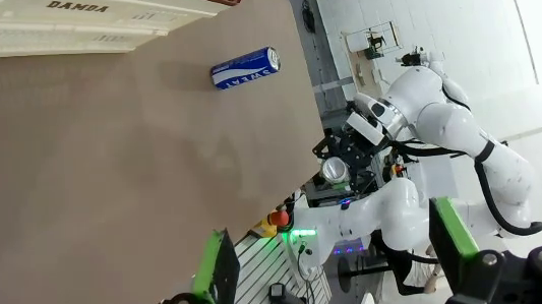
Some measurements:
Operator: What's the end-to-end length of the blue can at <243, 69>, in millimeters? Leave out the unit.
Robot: 139
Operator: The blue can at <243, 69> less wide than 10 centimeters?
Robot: Yes.
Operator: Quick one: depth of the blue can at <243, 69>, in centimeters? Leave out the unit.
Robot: 69.9
